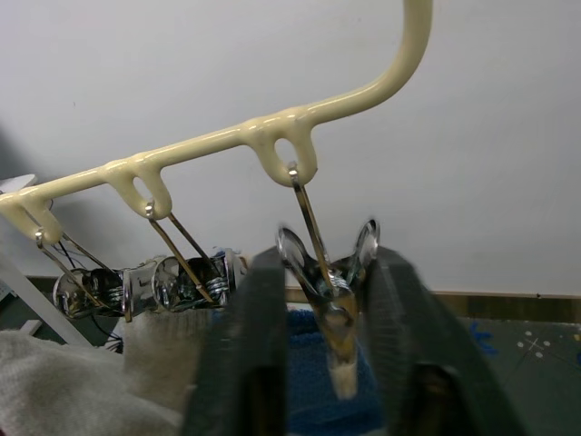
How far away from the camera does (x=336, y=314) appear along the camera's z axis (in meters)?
0.09

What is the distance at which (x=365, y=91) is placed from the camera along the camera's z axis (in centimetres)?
9.4

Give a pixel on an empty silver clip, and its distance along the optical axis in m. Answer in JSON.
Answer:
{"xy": [329, 282], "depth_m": 0.092}

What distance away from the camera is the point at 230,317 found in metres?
0.07

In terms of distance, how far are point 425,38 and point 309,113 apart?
0.124 feet

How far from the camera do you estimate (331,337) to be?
10.6 cm

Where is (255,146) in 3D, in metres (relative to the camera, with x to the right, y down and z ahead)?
(-0.012, -0.023, 0.112)

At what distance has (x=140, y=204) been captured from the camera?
128 mm

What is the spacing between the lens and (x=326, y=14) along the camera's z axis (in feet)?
2.02

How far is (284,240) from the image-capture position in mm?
98

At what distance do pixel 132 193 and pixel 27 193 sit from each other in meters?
0.05

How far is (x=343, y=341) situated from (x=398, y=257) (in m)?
0.04

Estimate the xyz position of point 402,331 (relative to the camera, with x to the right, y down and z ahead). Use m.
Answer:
(0.021, 0.022, 0.067)

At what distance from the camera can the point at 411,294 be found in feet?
0.24
